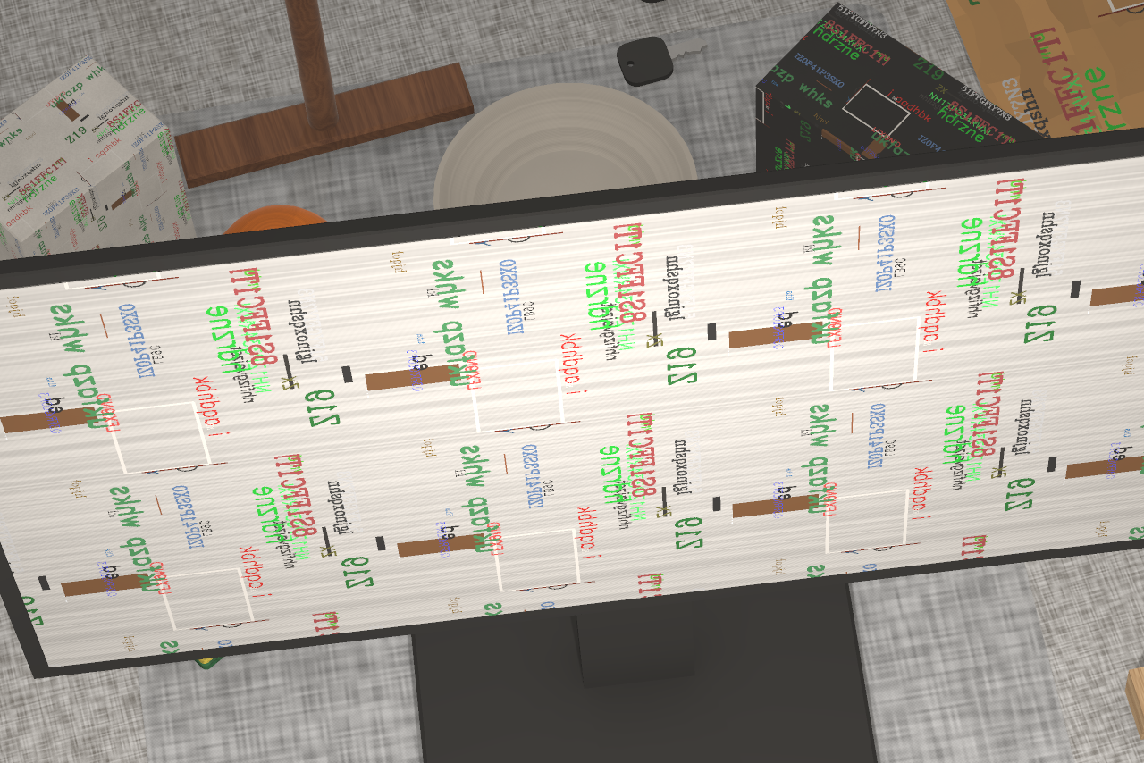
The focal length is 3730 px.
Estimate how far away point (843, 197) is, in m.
1.458
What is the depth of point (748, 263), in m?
1.492
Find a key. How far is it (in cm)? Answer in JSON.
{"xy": [652, 59], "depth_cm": 203.4}
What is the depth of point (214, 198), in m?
2.006
